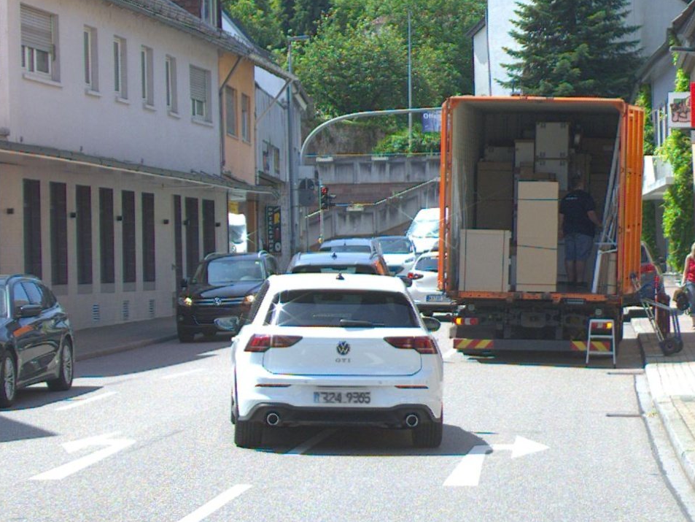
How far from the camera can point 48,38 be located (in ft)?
155

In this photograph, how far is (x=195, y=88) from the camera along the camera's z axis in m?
59.6

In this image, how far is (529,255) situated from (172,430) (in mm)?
14982

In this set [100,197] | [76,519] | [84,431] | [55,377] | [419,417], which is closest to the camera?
[76,519]

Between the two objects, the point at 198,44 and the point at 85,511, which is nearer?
the point at 85,511

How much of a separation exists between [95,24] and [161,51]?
5.65 m

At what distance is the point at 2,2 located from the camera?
4340cm

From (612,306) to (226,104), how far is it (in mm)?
27489

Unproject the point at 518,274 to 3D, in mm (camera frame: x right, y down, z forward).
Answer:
(2515, 189, 36828)

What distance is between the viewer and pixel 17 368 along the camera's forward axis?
1097 inches

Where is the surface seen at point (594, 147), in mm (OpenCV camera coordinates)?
(4149, -1884, 41906)

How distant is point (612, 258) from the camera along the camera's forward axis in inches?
1616

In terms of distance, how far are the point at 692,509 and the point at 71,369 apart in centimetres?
1491

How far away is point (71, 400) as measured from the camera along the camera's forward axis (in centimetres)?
2834

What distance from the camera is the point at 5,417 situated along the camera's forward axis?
2608cm

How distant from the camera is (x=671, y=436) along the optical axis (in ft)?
73.9

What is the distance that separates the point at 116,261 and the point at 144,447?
101 ft

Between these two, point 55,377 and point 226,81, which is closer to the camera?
point 55,377

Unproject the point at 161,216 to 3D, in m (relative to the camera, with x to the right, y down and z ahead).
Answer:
(-4.10, -0.98, 55.31)

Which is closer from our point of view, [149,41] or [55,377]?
[55,377]

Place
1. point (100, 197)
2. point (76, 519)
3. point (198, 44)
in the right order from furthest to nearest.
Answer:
point (198, 44)
point (100, 197)
point (76, 519)

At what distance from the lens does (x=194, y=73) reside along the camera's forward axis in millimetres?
59571

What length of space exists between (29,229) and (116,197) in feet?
20.4
